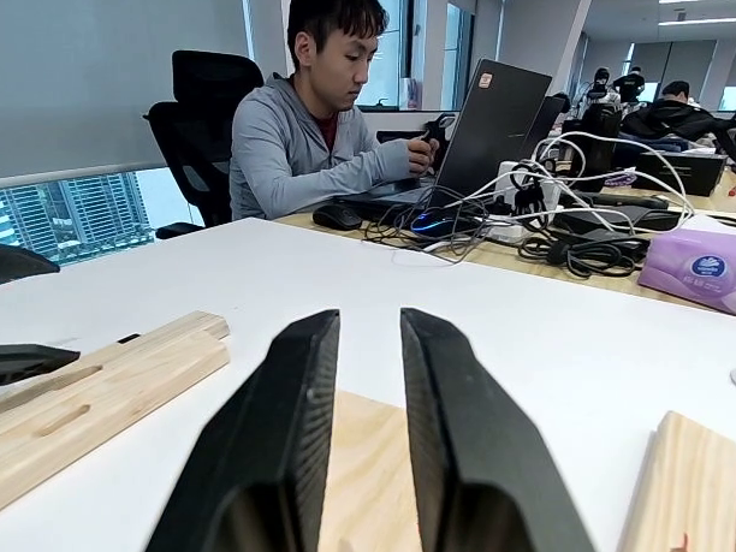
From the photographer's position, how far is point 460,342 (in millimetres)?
73

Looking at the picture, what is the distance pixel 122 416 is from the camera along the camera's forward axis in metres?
0.241

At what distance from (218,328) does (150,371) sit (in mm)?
73

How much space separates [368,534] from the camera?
0.160 m

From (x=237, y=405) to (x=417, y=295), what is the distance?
1.206ft

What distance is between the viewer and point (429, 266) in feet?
1.631

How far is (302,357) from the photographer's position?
7.1 centimetres

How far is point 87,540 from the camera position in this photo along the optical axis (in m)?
0.177

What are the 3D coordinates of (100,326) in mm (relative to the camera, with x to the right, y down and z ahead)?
(-273, 52, 372)

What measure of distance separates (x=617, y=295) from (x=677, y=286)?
7.4 centimetres

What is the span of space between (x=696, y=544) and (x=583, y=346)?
7.46 inches

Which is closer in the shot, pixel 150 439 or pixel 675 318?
pixel 150 439

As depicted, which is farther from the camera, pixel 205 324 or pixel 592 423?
pixel 205 324

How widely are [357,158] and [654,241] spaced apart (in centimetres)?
59.6

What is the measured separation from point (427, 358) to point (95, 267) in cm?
59.5

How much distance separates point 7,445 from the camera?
0.204 meters

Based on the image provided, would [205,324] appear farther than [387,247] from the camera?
No

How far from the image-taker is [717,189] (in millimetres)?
1007

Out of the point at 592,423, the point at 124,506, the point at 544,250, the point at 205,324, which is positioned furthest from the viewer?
the point at 544,250

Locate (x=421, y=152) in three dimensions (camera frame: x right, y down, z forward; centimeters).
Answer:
(12.5, -28.7, 86.3)

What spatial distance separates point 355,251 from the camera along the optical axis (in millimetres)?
557

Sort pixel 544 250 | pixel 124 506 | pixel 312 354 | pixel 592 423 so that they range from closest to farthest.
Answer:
pixel 312 354 → pixel 124 506 → pixel 592 423 → pixel 544 250

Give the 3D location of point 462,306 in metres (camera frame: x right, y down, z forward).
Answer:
(0.103, 0.033, 0.395)
